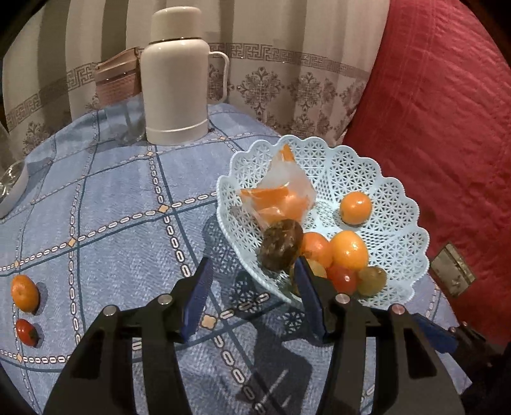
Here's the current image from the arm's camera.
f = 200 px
the brown fruit physical width: 2.8 centimetres
approx. length of the brown fruit: 4.1 centimetres
depth order the bag vs the brown fruit - farther: the bag
the bag at (281, 192) to the lattice basket at (396, 198) straight line: 15.5 centimetres
lens-to-lattice basket distance: 19.3 centimetres
